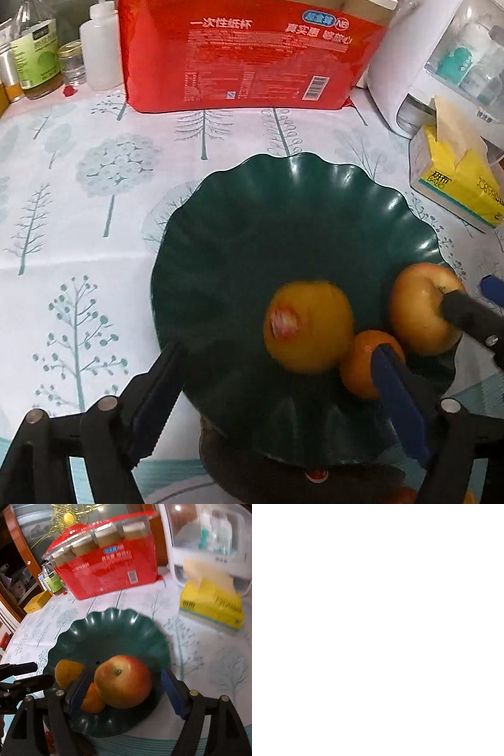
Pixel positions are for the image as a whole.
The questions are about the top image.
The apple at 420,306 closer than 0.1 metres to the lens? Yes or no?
No.
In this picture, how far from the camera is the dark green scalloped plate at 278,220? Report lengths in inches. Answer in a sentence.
The dark green scalloped plate at 278,220 sits 8.9 inches from the camera.
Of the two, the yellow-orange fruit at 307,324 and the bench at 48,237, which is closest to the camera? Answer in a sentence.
Of the yellow-orange fruit at 307,324 and the bench at 48,237, the shallower in depth is the yellow-orange fruit.
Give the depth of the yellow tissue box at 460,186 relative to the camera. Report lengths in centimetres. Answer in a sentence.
The range from the camera to the yellow tissue box at 460,186 is 25.3 centimetres.
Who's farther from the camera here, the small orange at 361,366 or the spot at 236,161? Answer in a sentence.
Of the small orange at 361,366 and the spot at 236,161, the one farther from the camera is the spot at 236,161.
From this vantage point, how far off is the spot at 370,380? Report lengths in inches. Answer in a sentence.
Relative to the camera, the spot at 370,380 sits at a depth of 5.7 inches.
